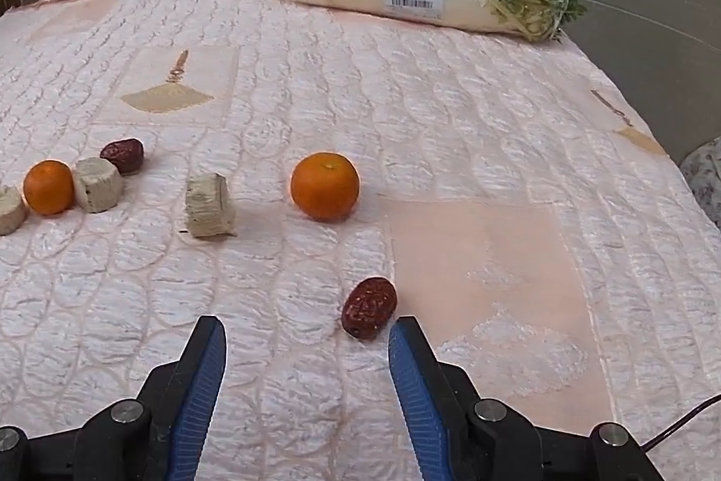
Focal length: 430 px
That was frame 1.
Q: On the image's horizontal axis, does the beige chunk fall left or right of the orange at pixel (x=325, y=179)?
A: Left
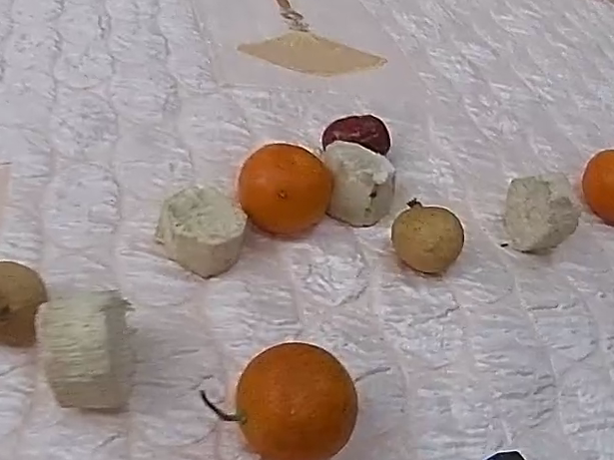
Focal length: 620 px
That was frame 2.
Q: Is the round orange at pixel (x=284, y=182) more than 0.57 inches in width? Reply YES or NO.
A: YES
